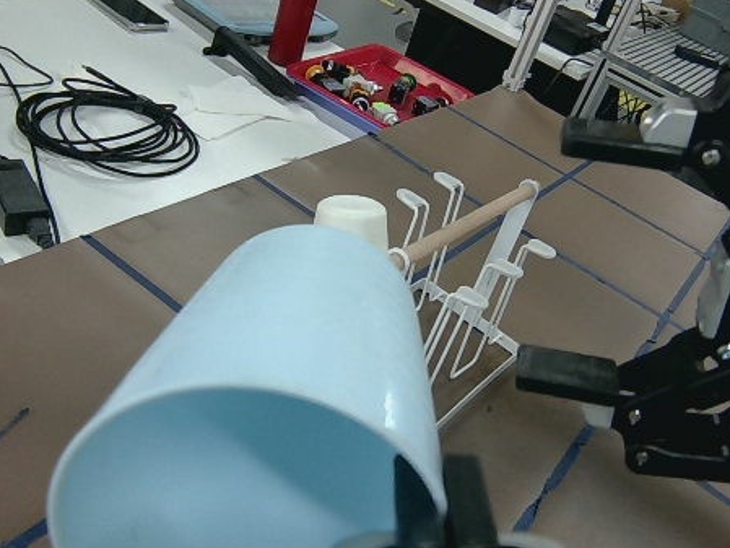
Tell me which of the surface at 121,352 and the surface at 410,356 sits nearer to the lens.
The surface at 410,356
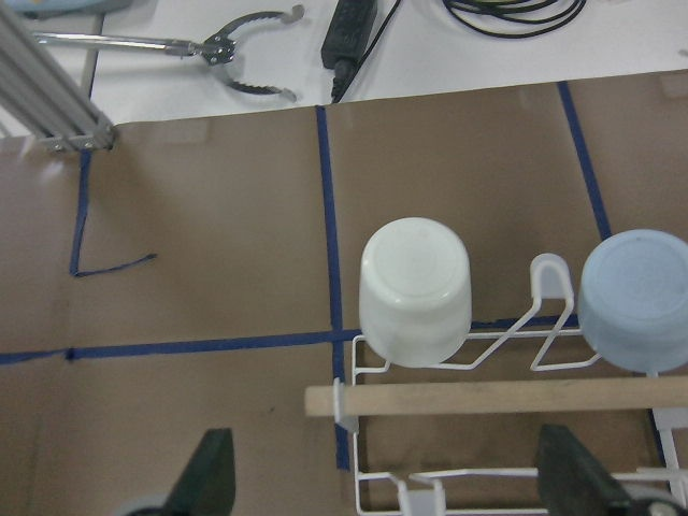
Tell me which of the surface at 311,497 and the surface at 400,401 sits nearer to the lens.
The surface at 400,401
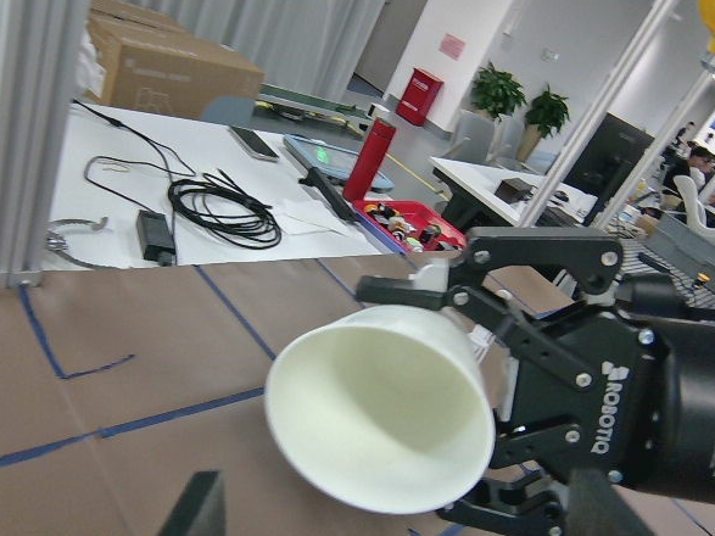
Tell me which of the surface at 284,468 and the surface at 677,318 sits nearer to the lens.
The surface at 677,318
